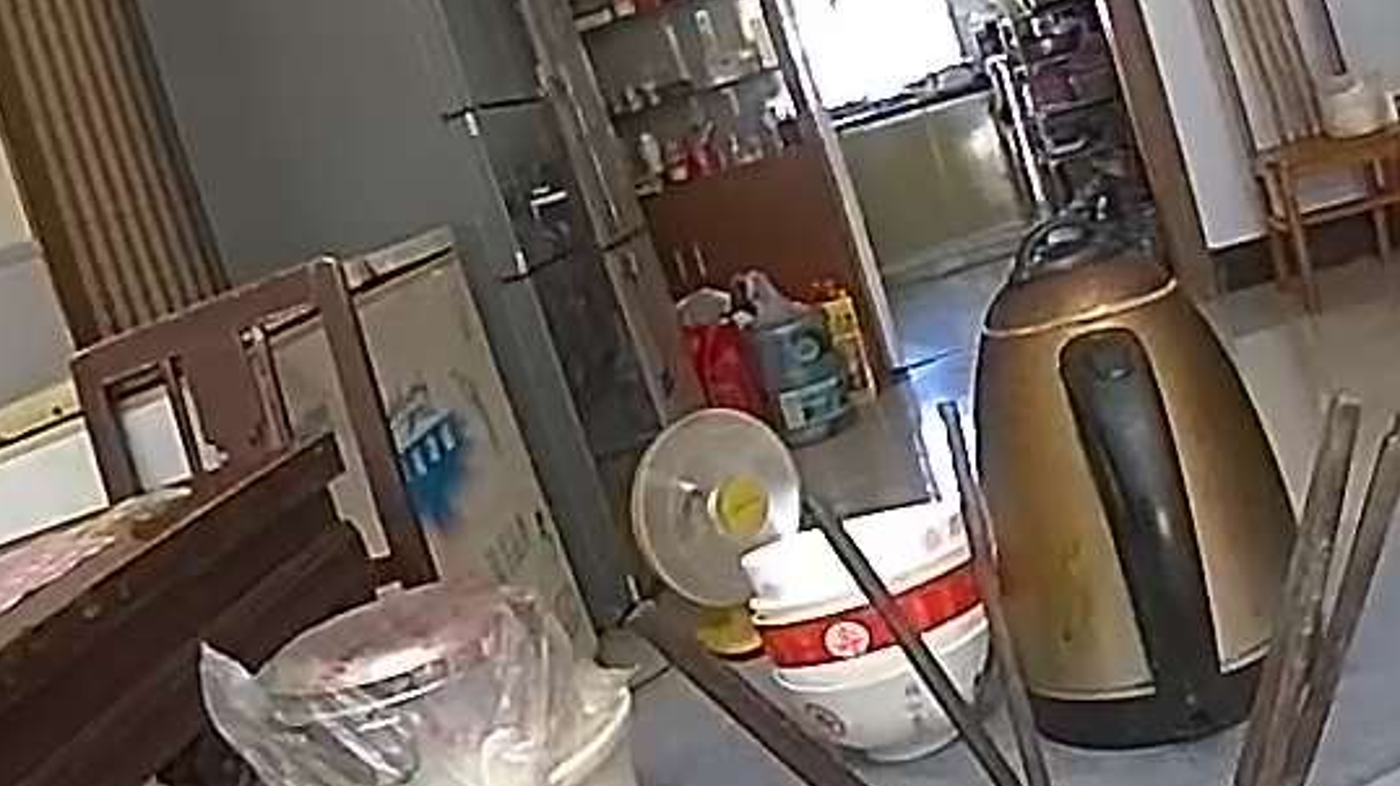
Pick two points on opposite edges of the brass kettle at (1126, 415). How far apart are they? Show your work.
Real size ≈ 23.3 cm
Opposite edges: (1103, 235), (1169, 744)
Apparent size = √((1169 - 1103)² + (744 - 235)²) = 513 px
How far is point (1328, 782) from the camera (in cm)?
63.8
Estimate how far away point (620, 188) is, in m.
4.190
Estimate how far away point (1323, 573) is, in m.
0.349
